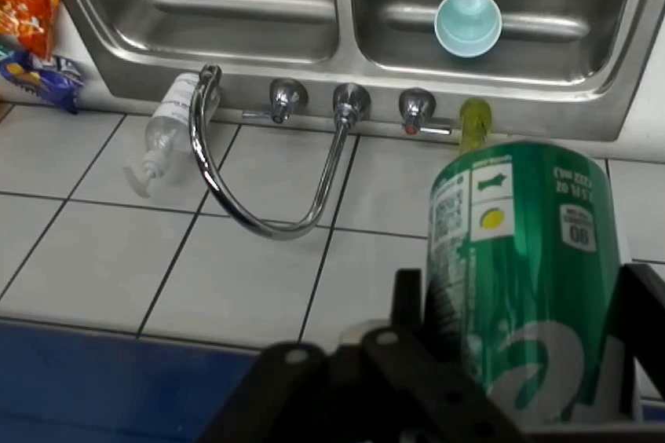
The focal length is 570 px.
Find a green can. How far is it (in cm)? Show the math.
Location: (531, 274)
Edge pixels: (427, 292), (617, 277)
Apparent size = √((617 − 427)² + (292 − 277)²) = 191 px
Actual size ≈ 5.0 cm
Distance from the camera = focal length × actual size / apparent size = 570 × 5.0 / 191 = 14.9 cm
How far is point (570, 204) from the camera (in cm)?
15.1
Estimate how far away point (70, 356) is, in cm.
32.4
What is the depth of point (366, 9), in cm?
85.5
